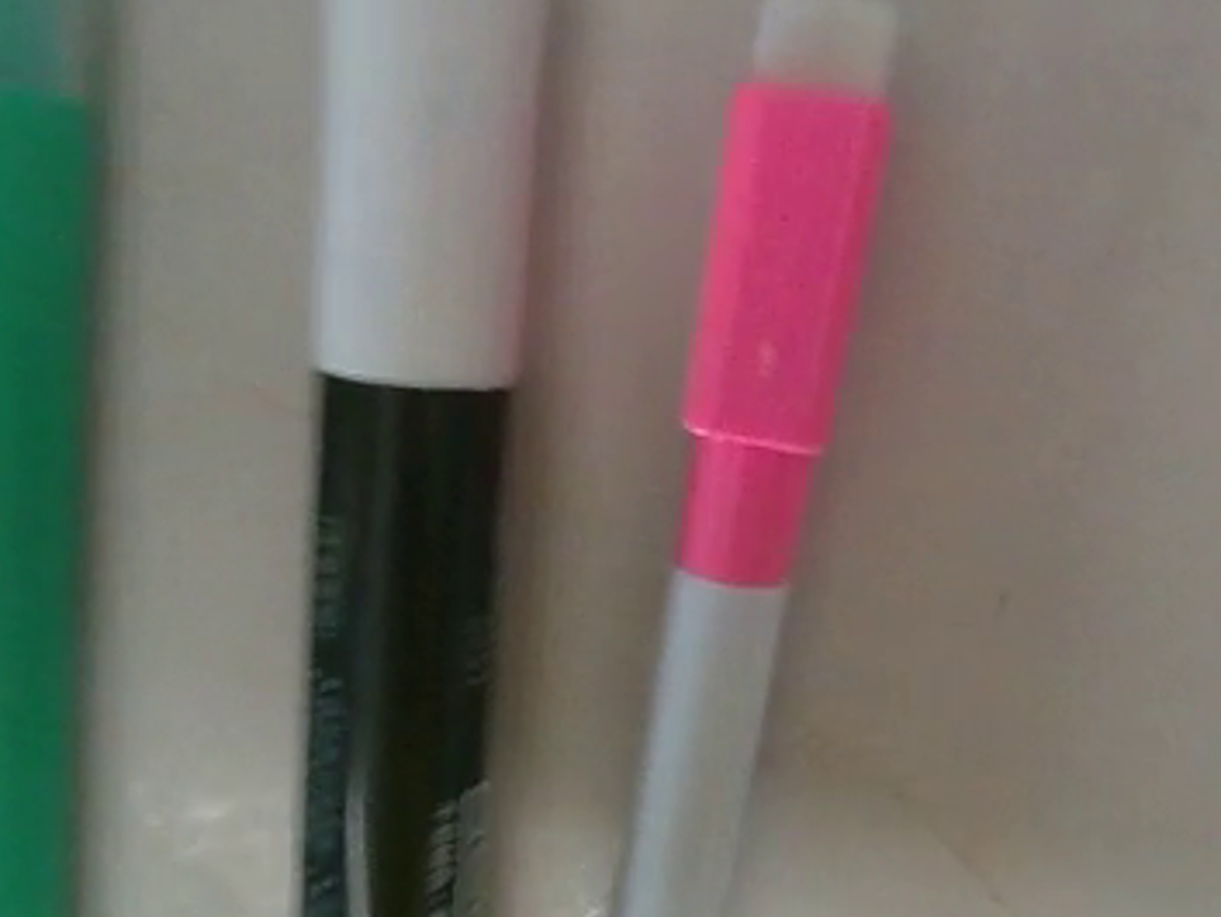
[request] Suppose a gust pushed the white cap at [437, 1] rightward in the camera's view. Would that bring it nearer to the pink cap at [804, 153] side to side?
[reply] yes
[request] If the screen darkens row by row starting at the top, which of the white cap at [437, 1] or the pink cap at [804, 153] goes dark first?
[reply] the white cap
[request] If a curtain were drawn across the photo starting from the left edge, would the pink cap at [804, 153] be hidden before the centre is?
[reply] no
